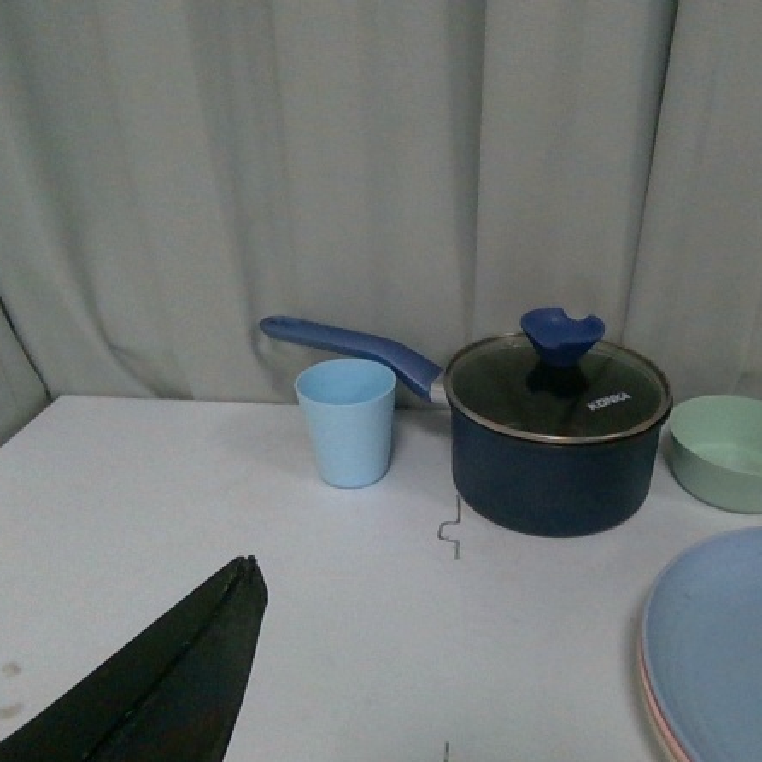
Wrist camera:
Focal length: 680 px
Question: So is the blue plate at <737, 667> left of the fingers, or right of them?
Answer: Right!

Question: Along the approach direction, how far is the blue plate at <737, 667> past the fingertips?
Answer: Around 191 millimeters to go.

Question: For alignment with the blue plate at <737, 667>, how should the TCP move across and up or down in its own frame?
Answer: Go 148 millimeters to the right and 251 millimeters down.

